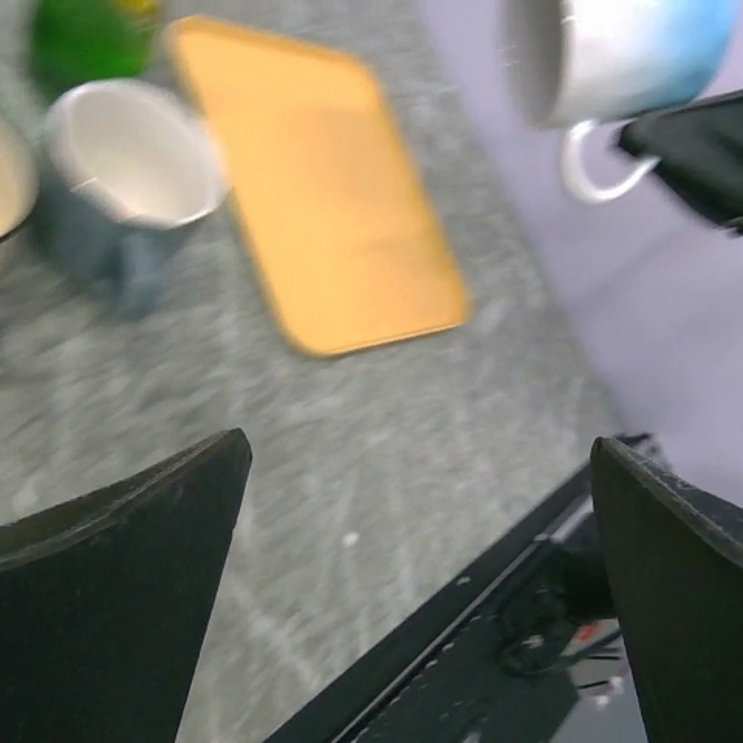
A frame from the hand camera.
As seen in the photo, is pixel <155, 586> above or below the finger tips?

below

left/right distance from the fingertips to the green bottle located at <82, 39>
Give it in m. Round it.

0.21 m to the left

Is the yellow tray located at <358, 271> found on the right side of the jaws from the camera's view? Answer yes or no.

no

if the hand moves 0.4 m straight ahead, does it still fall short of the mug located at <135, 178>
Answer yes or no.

no

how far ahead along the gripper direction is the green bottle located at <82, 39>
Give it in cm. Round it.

29 cm

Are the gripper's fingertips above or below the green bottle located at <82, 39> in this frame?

below

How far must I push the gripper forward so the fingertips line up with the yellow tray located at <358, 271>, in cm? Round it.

33 cm

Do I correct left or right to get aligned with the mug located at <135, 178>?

left

